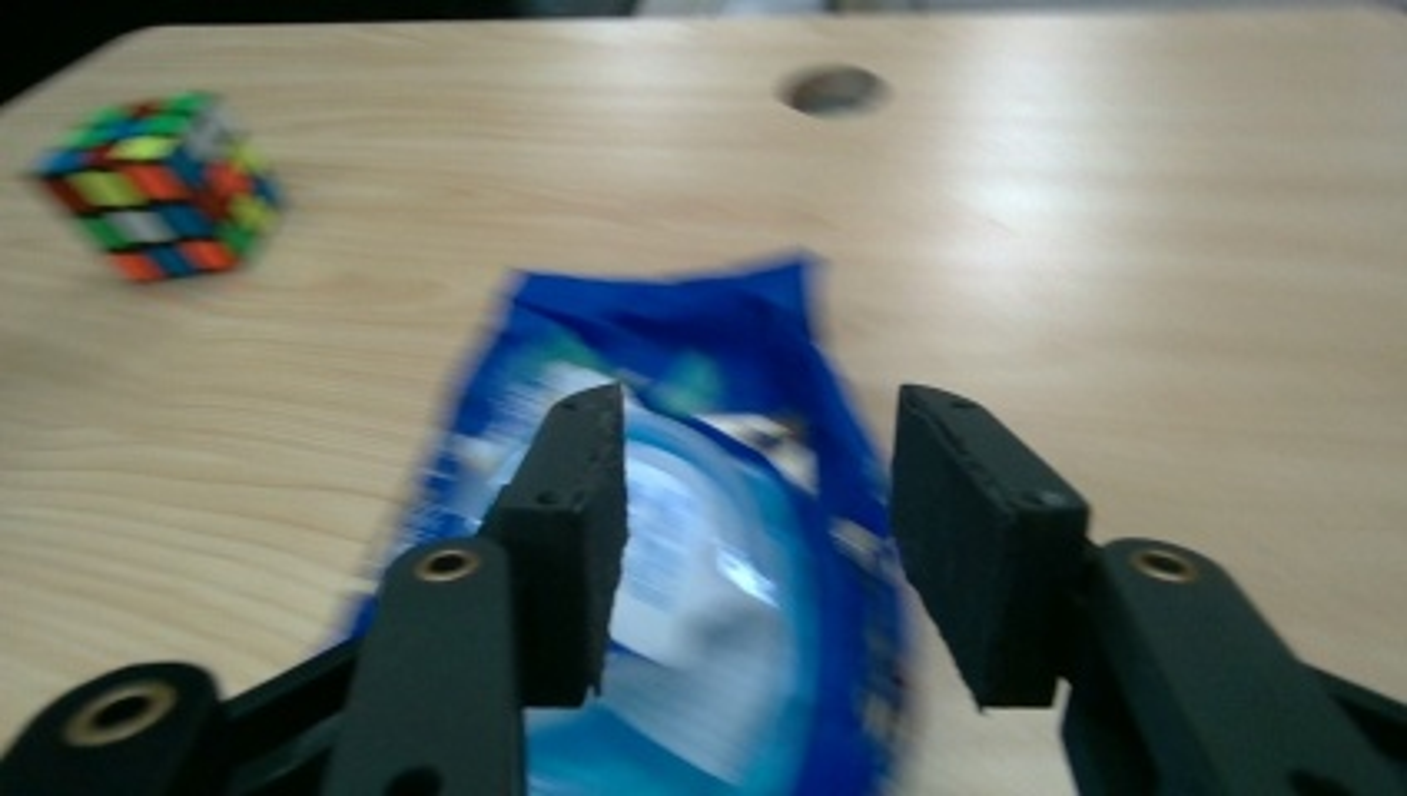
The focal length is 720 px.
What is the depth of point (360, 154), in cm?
37.7
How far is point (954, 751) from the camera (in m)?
0.16
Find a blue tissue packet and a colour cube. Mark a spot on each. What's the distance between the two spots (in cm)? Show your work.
Blue tissue packet: at (748, 704), depth ≈ 14.8 cm
Colour cube: at (157, 177), depth ≈ 28.9 cm
Difference across the image ≈ 27.6 cm
Depth difference = 28.9 - 14.8 = 14.1 cm
Straight-line distance = √(difference across the image² + depth difference²) = √(27.6² + 14.1²) = 31.0 cm
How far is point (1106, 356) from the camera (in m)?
0.23
